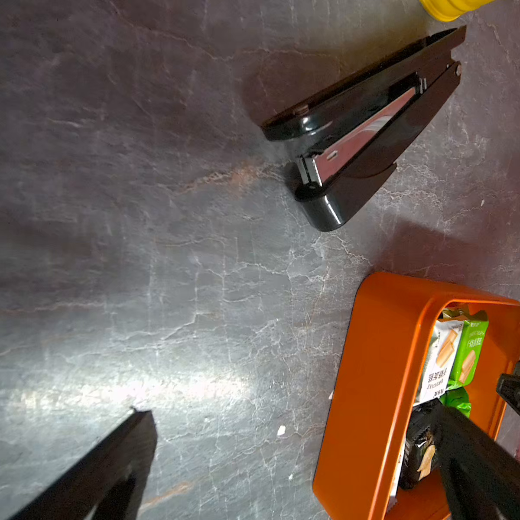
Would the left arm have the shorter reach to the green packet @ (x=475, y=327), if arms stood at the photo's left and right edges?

No.

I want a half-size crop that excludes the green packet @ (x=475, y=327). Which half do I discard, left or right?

Right.

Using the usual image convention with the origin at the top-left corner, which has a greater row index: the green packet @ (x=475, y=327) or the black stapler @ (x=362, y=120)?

The green packet.

